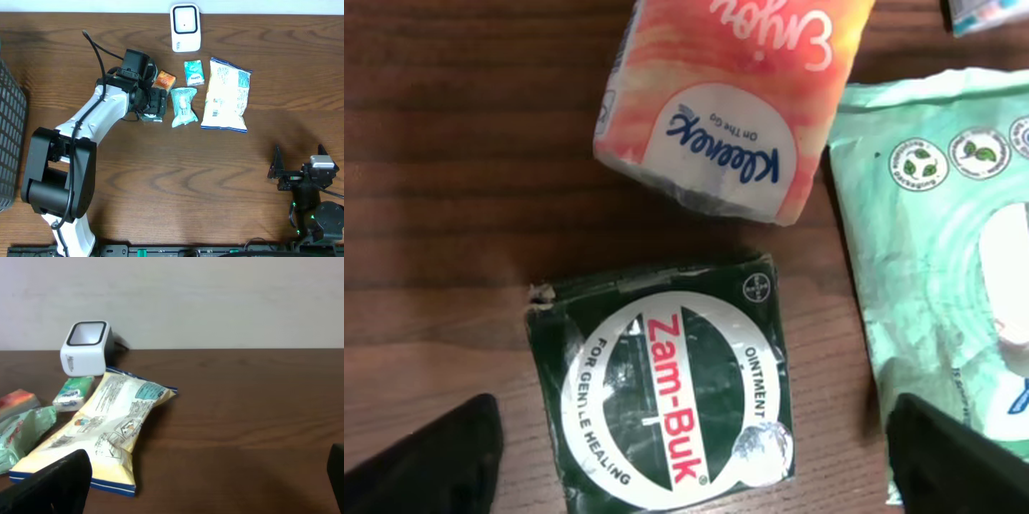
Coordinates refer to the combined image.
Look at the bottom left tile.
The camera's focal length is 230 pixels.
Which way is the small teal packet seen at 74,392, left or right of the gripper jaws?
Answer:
Left
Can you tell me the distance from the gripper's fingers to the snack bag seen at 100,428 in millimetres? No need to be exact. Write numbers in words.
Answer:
Two hundred thirty-nine millimetres
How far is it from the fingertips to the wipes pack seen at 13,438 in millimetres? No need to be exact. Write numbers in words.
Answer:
Three hundred one millimetres
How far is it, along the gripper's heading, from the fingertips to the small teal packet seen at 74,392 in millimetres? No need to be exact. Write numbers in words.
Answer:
Two hundred sixty-nine millimetres
